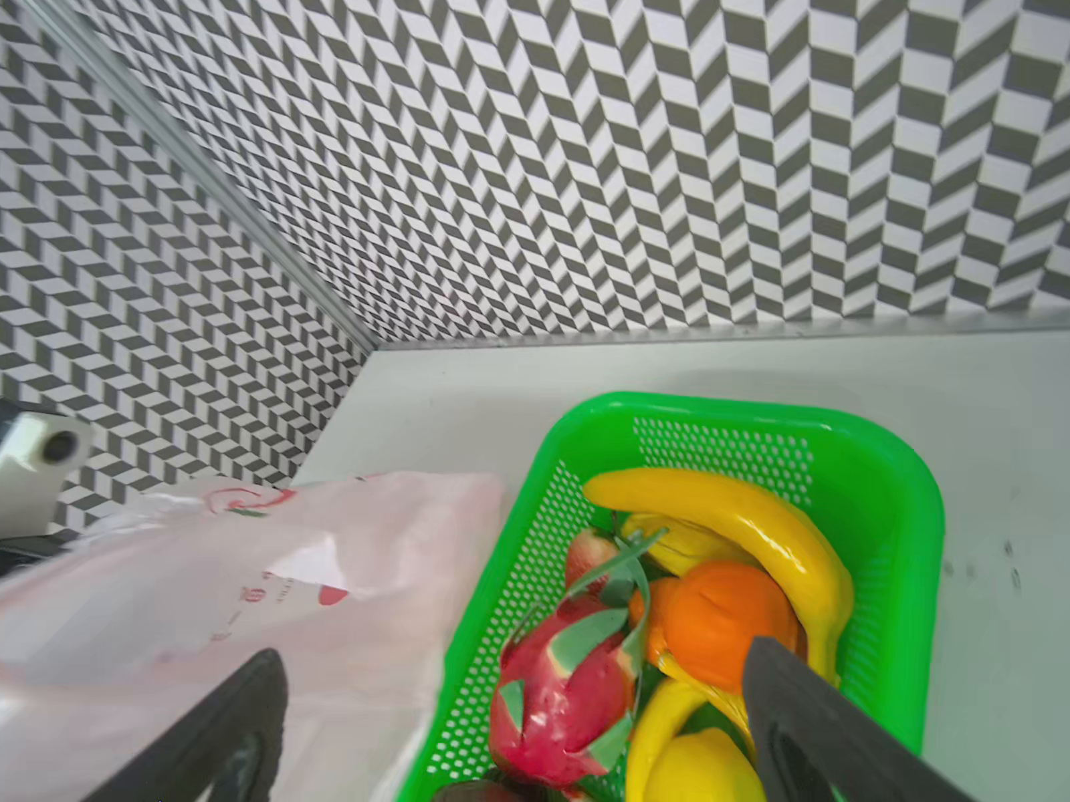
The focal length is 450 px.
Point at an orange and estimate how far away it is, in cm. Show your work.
Position in the image: (728, 608)
Edges: (677, 661), (777, 585)
Apparent size = √((777 − 677)² + (661 − 585)²) = 126 px
True size ≈ 7.4 cm
Depth = focal length × true size ÷ apparent size = 450 × 7.4 ÷ 126 = 26.4 cm
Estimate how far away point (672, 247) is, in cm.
46.0
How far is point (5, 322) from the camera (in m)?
0.553
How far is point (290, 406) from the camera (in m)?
0.833
